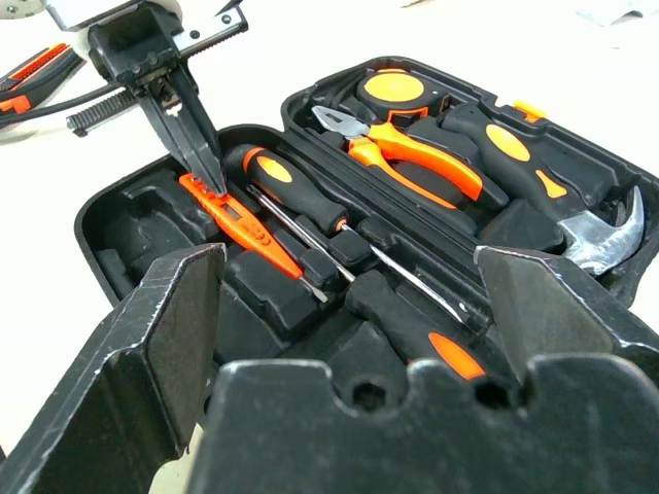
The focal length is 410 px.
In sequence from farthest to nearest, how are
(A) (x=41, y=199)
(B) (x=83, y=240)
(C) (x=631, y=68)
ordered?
1. (C) (x=631, y=68)
2. (A) (x=41, y=199)
3. (B) (x=83, y=240)

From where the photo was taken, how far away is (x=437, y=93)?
0.306m

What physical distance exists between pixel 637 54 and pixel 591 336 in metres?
0.486

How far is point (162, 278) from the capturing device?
0.070m

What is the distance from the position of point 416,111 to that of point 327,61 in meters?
0.136

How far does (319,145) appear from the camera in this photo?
0.264 m

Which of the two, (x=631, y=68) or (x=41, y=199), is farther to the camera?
(x=631, y=68)

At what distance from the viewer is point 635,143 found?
31.1 cm

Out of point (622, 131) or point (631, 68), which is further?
point (631, 68)

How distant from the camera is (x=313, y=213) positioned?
9.28 inches

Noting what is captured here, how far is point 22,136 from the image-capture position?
310 millimetres

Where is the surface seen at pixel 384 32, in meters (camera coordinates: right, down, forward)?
(0.062, -0.224, 0.430)

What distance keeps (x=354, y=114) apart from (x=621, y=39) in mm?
342

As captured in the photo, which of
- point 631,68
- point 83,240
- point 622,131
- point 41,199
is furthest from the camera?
point 631,68

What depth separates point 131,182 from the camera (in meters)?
0.240

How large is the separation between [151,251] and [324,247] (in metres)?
0.097

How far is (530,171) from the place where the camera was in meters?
0.249

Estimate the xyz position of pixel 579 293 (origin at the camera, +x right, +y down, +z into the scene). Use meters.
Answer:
(0.041, 0.008, 0.066)

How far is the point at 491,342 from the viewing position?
19.1 centimetres

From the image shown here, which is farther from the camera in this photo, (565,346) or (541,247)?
(541,247)

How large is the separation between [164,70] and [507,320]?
201 millimetres

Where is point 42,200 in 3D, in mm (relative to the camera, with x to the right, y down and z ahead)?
(-188, -29, 268)

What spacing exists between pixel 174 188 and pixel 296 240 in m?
0.082
